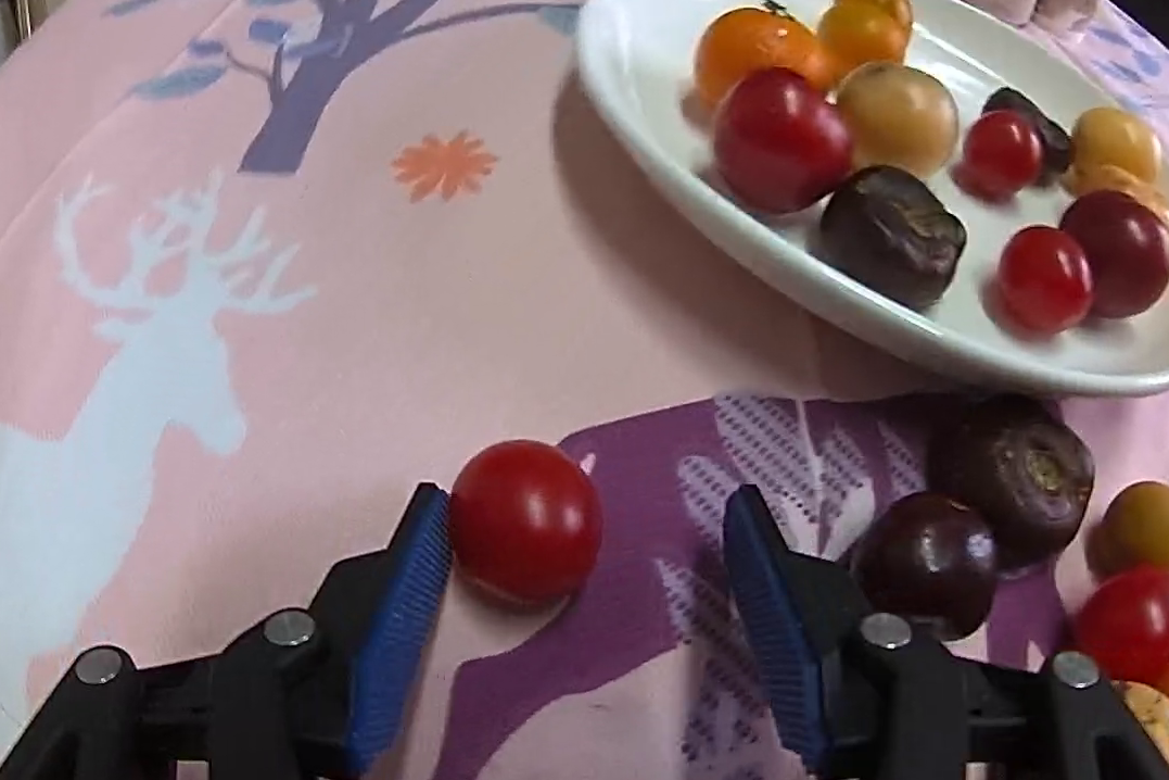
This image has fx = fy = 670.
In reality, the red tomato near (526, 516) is 2.7 cm wide.
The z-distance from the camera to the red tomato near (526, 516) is 11.0 cm.
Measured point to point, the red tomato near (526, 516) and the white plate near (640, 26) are 18.6 cm apart.
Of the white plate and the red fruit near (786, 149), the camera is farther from the white plate.
